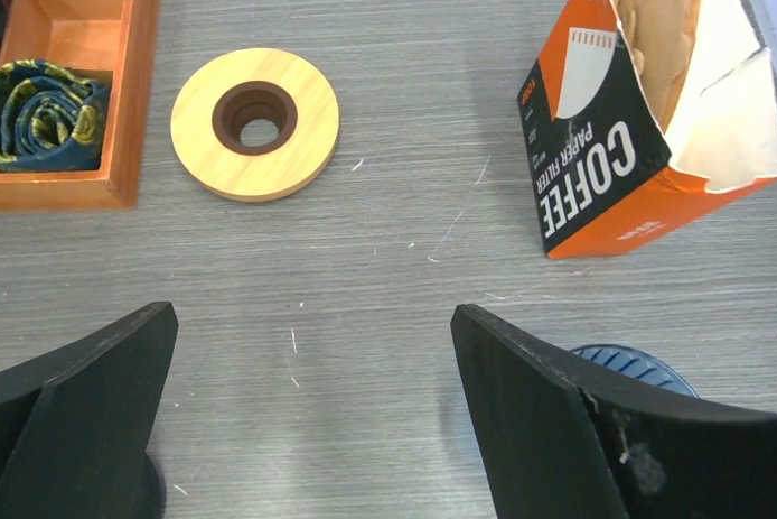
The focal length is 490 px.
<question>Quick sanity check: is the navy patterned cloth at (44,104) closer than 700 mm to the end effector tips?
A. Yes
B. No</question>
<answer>A. Yes</answer>
